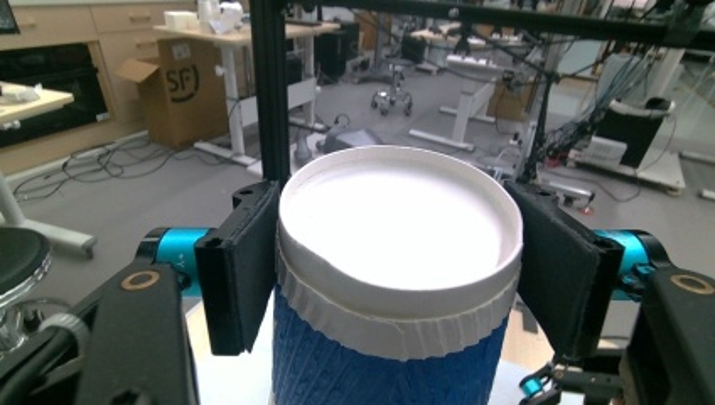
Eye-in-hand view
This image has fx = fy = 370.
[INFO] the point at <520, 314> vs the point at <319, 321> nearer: The point at <319, 321>
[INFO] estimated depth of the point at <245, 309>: 0.08 m
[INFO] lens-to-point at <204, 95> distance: 2.33 m
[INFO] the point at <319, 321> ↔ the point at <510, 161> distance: 2.62 m
